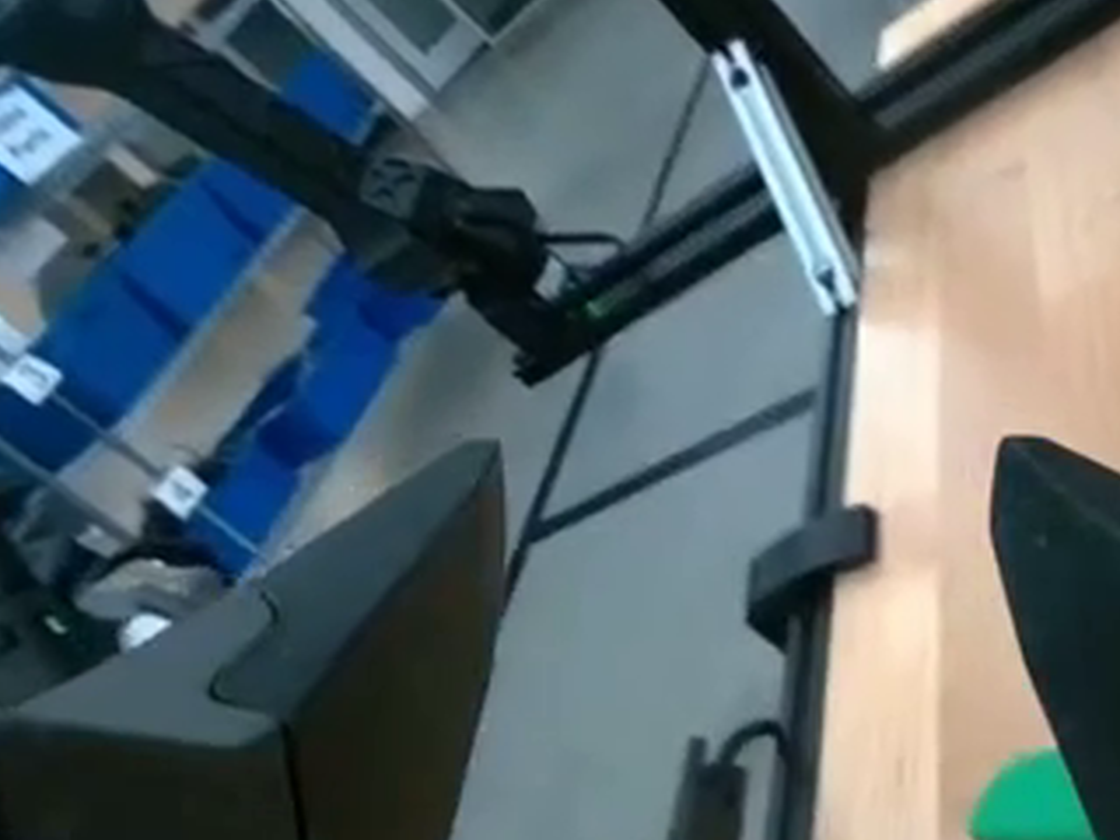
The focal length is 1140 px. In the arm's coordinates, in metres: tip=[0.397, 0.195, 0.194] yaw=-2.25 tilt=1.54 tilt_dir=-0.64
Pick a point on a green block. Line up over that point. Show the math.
Green block: pixel (1034, 820)
Going straight down, the gripper lands: below the picture
Error right in the picture: about -0.050 m
Error up in the picture: about 0.092 m
Picture right, in the arm's axes = (cos(yaw), sin(yaw)) = (cos(-2.25), sin(-2.25)) = (-0.628, -0.778)
Picture up, in the arm's axes = (-sin(yaw), cos(yaw)) = (0.778, -0.628)
Move = error right * picture right + error up * picture up = -0.050 * (-0.628, -0.778) + 0.092 * (0.778, -0.628) = (0.103, -0.019) m
Goal = tip + move = (0.397, 0.195) + (0.103, -0.019) = (0.500, 0.176) m
Length of the move = sqrt(0.103^2 + (-0.019)^2) = 0.105 m
Lined up before moving (within 0.02 m)? 0.105 >= 0.02, so no
